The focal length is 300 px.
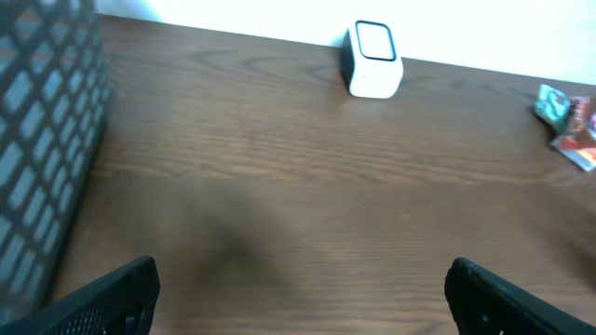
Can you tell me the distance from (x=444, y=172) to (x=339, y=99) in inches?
8.14

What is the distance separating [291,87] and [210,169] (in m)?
0.22

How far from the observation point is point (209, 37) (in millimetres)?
552

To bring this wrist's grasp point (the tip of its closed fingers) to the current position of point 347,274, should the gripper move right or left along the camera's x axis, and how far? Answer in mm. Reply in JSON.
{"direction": "right", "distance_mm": 52}

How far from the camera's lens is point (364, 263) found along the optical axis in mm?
337

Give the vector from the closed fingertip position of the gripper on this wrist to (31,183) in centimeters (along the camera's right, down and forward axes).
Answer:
(-17.7, -2.3, 10.3)

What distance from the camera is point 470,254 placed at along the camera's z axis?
1.236ft

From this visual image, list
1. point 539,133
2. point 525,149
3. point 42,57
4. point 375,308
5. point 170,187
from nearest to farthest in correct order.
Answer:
point 42,57 → point 375,308 → point 170,187 → point 525,149 → point 539,133

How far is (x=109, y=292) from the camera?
0.247 feet

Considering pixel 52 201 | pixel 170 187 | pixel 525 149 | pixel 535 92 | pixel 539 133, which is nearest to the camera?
pixel 52 201

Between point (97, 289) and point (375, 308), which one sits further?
point (375, 308)

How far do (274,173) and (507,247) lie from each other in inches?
12.69

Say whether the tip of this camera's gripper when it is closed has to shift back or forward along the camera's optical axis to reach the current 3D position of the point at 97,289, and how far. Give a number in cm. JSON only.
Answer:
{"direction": "back", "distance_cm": 2.3}

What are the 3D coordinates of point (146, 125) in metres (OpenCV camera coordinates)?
(-0.199, -0.056, 0.391)

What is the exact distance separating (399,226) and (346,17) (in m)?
0.42

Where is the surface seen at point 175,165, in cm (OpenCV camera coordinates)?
(-15.0, -0.3, 36.2)

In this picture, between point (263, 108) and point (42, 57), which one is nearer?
point (42, 57)

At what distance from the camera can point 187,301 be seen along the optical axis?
0.896 ft

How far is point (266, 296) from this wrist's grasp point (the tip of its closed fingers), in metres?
0.22

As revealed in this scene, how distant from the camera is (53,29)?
0.691 ft

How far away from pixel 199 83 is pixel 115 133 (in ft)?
0.48

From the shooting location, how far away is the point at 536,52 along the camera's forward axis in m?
0.71

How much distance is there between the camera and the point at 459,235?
39.1 centimetres

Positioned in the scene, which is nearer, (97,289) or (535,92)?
(97,289)

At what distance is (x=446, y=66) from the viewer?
0.69 m

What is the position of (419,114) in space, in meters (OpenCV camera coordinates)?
(0.215, -0.096, 0.544)

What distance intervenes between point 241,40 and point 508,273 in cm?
55.9
